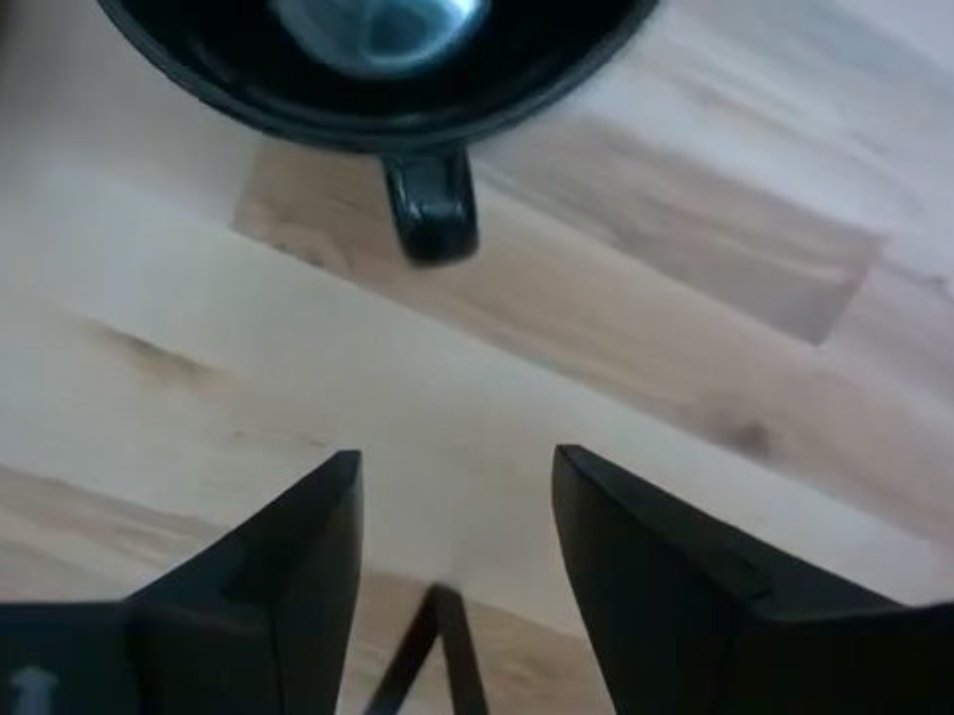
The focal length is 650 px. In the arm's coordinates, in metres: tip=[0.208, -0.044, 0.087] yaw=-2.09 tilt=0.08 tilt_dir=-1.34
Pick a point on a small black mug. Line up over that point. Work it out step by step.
Small black mug: at (372, 48)
Going straight down, the gripper lands at: (408, 332)
Gap right in the image ~ -0.010 m
Gap up in the image ~ 0.084 m
Image right, in the arm's axes = (cos(yaw), sin(yaw)) = (cos(-2.09), sin(-2.09)) = (-0.496, -0.868)
Image up, in the arm's axes = (-sin(yaw), cos(yaw)) = (0.868, -0.496)
Move = gap right * image right + gap up * image up = -0.010 * (-0.496, -0.868) + 0.084 * (0.868, -0.496) = (0.078, -0.033) m
Target = tip + move = (0.208, -0.044) + (0.078, -0.033) = (0.286, -0.077) m
Length of the move = sqrt(0.078**2 + (-0.033)**2) = 0.085 m
Lined up before moving (within 0.02 m)? 0.085 >= 0.02, so no
